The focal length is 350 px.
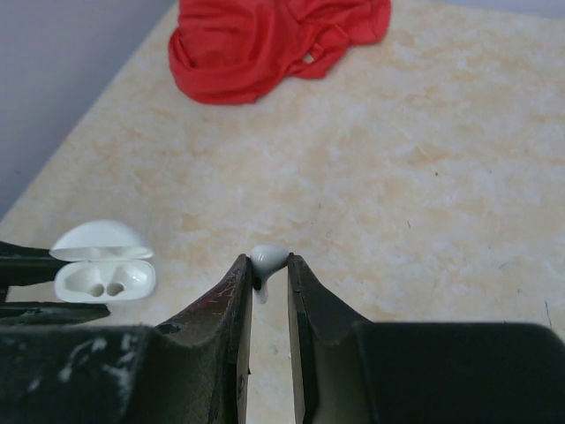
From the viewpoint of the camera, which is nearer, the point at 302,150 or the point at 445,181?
the point at 445,181

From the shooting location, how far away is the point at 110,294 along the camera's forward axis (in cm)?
17.1

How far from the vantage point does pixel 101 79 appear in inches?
26.31

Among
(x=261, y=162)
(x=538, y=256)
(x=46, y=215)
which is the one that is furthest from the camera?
(x=46, y=215)

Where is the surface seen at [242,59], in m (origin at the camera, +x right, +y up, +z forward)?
(-0.060, 0.234, 0.519)

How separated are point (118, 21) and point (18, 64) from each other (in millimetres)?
198

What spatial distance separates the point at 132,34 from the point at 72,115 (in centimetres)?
20.1

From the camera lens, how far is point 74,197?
54.8cm

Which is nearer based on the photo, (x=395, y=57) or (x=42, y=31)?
(x=395, y=57)

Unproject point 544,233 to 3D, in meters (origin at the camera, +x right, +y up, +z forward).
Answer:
(0.270, -0.019, 0.353)

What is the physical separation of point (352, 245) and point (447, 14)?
0.37 meters

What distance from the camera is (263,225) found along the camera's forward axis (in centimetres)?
44.0

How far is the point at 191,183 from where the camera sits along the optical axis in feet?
1.63

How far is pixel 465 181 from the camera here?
0.39m

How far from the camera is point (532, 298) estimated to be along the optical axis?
1.094 ft

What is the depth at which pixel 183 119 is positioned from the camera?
1.804 ft

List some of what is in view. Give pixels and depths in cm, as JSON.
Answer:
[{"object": "white earbud", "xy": [267, 256], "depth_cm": 13.9}]

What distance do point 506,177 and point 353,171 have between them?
0.559ft
